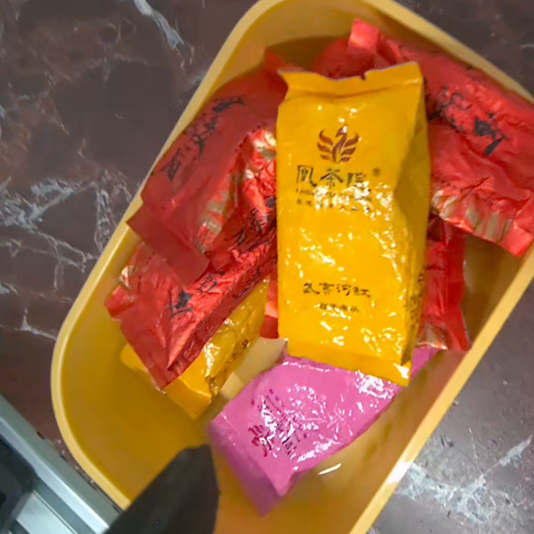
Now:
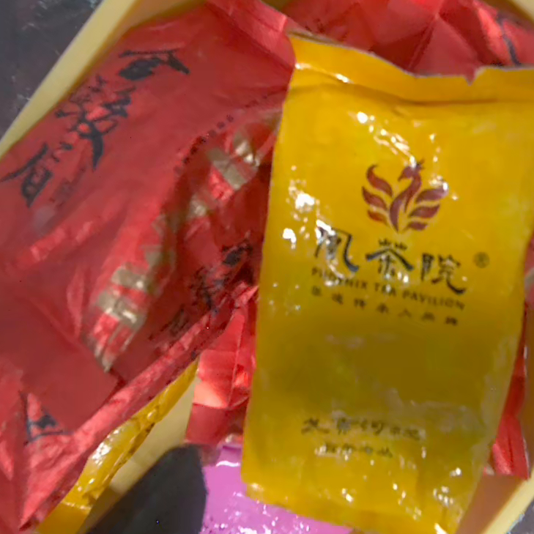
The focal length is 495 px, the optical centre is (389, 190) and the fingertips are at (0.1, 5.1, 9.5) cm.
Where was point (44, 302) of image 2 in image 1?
[176, 227]
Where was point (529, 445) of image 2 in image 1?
[468, 327]
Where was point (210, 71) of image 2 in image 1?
[257, 102]
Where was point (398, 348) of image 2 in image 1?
[345, 232]
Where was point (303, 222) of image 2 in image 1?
[291, 165]
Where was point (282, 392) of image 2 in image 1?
[290, 267]
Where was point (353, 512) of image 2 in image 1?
[346, 355]
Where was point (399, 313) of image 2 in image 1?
[341, 208]
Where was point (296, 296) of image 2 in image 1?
[289, 205]
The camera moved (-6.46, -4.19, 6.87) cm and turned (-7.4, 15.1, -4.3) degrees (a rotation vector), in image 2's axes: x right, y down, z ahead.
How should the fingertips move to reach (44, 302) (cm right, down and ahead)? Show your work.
In image 1: (176, 227)
Lens distortion: small
Corrected for the turn = (176, 227) rotated by (7.4, -15.1, 4.3) degrees = (-3, 139)
Shift in y = 139 - 302 = -163 px
Pixels from centre = 139 - 190 = -51 px
Depth = (focal length * move down - pixels from centre * move ahead) / shift = (495 * (-4.19) - (-51) * 6.87) / (-163) = (-2074.05 - (-350.37)) / (-163) = -1723.68 / (-163) = 10.6 cm
Right of the camera: about -7.4 cm
Down from the camera: about 2.2 cm
From the fingertips = (right, down, depth) - fingertips = (-7.4, 2.2, 10.6) - (0.1, 5.1, 9.5) = (-7.5, -2.9, 1.1) cm
Between the fingers? no
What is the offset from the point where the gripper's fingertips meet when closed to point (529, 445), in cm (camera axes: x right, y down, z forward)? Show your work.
In image 1: (468, 327)
Lens distortion: small
Corrected for the turn = (468, 327) rotated by (7.4, -15.1, 4.3) degrees = (328, 260)
Shift in x = 328 - 529 = -201 px
Pixels from centre = 328 - 389 = -61 px
Depth = (focal length * move right - pixels from centre * move ahead) / shift = (495 * (-6.46) - (-61) * 6.87) / (-201) = (-3197.7 - (-419.07)) / (-201) = -2778.63 / (-201) = 13.8 cm
Right of the camera: about 3.9 cm
Down from the camera: about 6.6 cm
From the fingertips = (right, down, depth) - fingertips = (3.9, 6.6, 13.8) - (0.1, 5.1, 9.5) = (3.8, 1.5, 4.3) cm
Between the fingers? no
